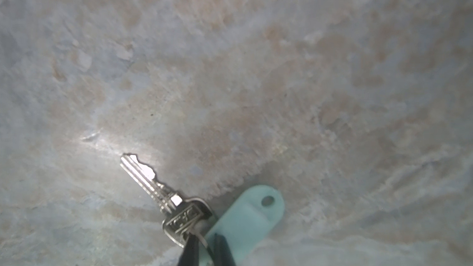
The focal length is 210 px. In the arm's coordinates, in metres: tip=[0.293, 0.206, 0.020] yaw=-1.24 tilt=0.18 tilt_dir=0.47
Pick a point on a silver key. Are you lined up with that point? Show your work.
Silver key: pixel (183, 210)
Going straight down, the gripper lands at: (211, 231)
Gap right in the picture ≈ -0.013 m
Gap up in the picture ≈ 0.012 m
Picture right, in the arm's axes = (cos(yaw), sin(yaw)) = (cos(-1.24), sin(-1.24)) = (0.325, -0.946)
Picture up, in the arm's axes = (-sin(yaw), cos(yaw)) = (0.946, 0.325)
Move = gap right × picture right + gap up × picture up = -0.013 × (0.325, -0.946) + 0.012 × (0.946, 0.325) = (0.007, 0.016) m
Target = tip + move = (0.293, 0.206) + (0.007, 0.016) = (0.300, 0.222) m
Distance to move = √(0.007² + 0.016²) = 0.017 m
Lined up (within 0.02 m)? 0.017 < 0.02, so yes
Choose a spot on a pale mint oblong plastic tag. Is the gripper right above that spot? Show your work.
Pale mint oblong plastic tag: pixel (255, 213)
Going straight down, the gripper lands at: (211, 231)
Gap right in the picture ≈ 0.019 m
Gap up in the picture ≈ 0.013 m
Picture right, in the arm's axes = (cos(yaw), sin(yaw)) = (cos(-1.24), sin(-1.24)) = (0.325, -0.946)
Picture up, in the arm's axes = (-sin(yaw), cos(yaw)) = (0.946, 0.325)
Move = gap right × picture right + gap up × picture up = 0.019 × (0.325, -0.946) + 0.013 × (0.946, 0.325) = (0.018, -0.014) m
Target = tip + move = (0.293, 0.206) + (0.018, -0.014) = (0.311, 0.192) m
Distance to move = √(0.018² + (-0.014)²) = 0.023 m
Lined up (within 0.02 m)? 0.023 ≥ 0.02, so no
